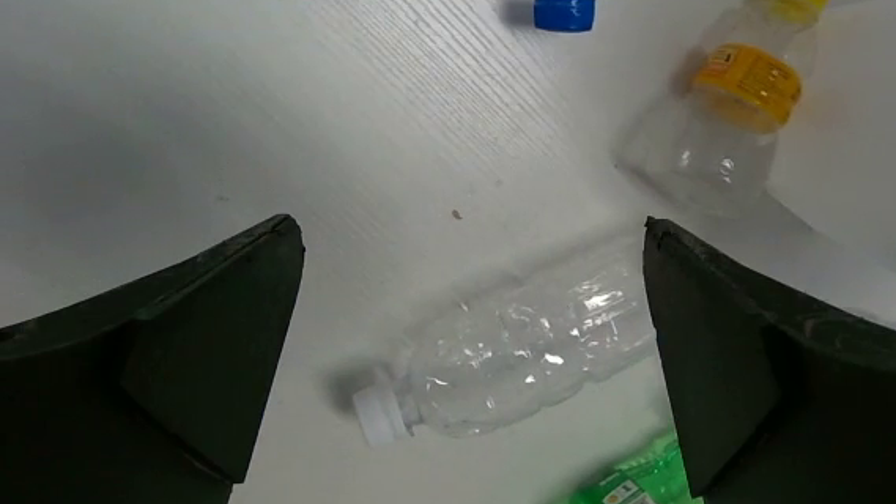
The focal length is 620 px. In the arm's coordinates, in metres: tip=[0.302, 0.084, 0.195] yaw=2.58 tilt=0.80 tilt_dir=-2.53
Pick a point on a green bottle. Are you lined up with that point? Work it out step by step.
Green bottle: pixel (641, 498)
Going straight down, the gripper lands at: (351, 141)
Gap right in the picture ~ 0.162 m
Gap up in the picture ~ -0.225 m
Picture right, in the arm's axes = (cos(yaw), sin(yaw)) = (cos(2.58), sin(2.58)) = (-0.846, 0.533)
Picture up, in the arm's axes = (-sin(yaw), cos(yaw)) = (-0.533, -0.846)
Move = gap right * picture right + gap up * picture up = 0.162 * (-0.846, 0.533) + (-0.225) * (-0.533, -0.846) = (-0.017, 0.277) m
Goal = tip + move = (0.302, 0.084) + (-0.017, 0.277) = (0.285, 0.361) m
Distance to move = sqrt((-0.017)**2 + 0.277**2) = 0.278 m
Lined up (within 0.02 m)? 0.278 >= 0.02, so no
